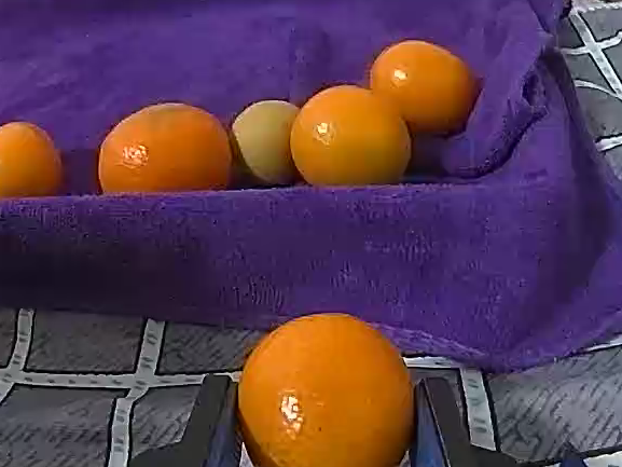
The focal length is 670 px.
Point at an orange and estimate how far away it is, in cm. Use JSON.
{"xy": [327, 396], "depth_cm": 10.3}
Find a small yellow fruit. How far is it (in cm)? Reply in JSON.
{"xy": [261, 128], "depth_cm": 20.3}
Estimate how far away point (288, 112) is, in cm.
20.7
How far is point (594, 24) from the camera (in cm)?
27.6
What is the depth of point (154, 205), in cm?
16.4
